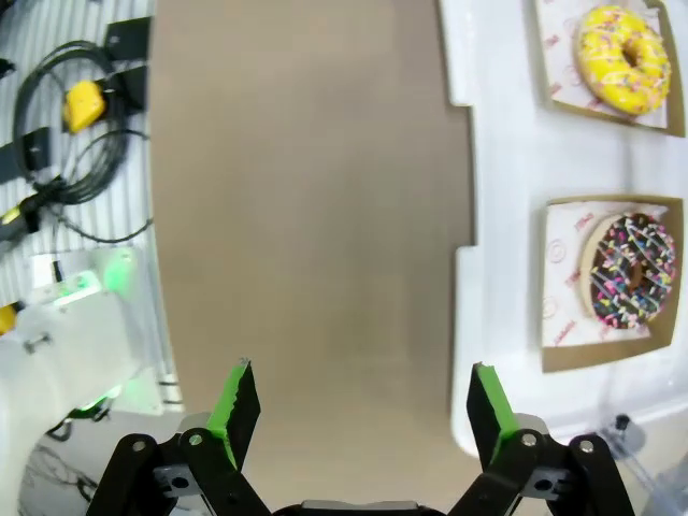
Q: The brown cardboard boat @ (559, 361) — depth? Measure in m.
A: 0.278 metres
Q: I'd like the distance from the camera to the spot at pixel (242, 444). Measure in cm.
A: 11.3 centimetres
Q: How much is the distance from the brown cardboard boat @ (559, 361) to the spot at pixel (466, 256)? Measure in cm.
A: 12.6 centimetres
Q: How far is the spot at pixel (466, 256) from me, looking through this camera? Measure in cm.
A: 26.0 centimetres
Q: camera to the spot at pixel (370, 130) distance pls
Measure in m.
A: 0.275 metres
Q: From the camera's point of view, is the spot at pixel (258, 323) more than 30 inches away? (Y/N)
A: N
